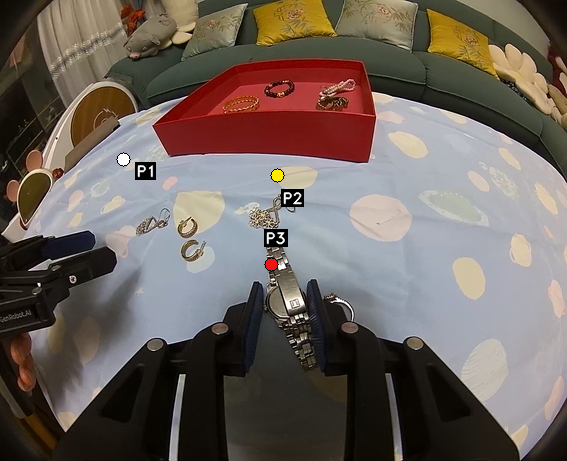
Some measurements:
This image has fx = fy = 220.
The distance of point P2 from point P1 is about 0.284m.
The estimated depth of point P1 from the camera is 0.277m.
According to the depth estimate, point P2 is 0.189m from the camera.
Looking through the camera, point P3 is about 0.135m away.
